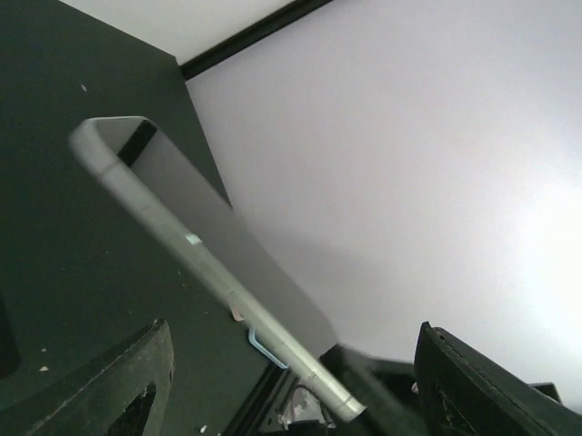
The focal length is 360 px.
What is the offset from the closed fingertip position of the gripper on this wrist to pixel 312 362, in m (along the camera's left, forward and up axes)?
(-0.007, 0.032, -0.018)

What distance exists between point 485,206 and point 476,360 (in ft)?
2.456

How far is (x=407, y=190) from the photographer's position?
0.766m

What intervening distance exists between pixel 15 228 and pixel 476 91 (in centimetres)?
77.7

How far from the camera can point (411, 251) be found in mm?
782

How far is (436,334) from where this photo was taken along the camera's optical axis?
0.084 m

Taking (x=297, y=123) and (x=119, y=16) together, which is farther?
(x=297, y=123)

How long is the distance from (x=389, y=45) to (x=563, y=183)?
0.437 metres

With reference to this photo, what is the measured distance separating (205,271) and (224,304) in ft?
1.904

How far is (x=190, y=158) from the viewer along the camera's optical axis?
71.9 cm

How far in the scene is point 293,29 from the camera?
0.786 metres

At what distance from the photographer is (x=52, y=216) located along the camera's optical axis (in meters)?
0.405

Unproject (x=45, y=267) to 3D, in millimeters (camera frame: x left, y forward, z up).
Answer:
(264, 380, -51)

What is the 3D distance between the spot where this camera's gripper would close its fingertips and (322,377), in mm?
44

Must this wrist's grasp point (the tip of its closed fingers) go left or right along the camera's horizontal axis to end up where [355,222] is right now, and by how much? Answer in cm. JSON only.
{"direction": "right", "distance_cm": 14.1}

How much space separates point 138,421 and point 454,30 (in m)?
0.826

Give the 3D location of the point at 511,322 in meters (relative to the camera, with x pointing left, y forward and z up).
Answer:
(-0.461, 0.745, -0.216)

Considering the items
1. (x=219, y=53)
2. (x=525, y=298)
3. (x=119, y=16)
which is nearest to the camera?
(x=119, y=16)

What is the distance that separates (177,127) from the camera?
714 millimetres

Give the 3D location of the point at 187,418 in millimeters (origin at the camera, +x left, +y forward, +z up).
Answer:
(146, 494, -276)

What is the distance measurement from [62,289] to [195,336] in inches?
8.91

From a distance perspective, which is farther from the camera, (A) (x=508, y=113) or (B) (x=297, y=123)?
(B) (x=297, y=123)

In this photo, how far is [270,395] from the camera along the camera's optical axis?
27.28 inches

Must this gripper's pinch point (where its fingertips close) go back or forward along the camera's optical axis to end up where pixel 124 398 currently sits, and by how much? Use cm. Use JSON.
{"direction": "back", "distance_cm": 2.5}

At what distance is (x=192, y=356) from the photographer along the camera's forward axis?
54.0cm

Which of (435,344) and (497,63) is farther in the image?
(497,63)

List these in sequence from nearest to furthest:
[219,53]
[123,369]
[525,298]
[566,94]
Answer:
[123,369] < [566,94] < [525,298] < [219,53]
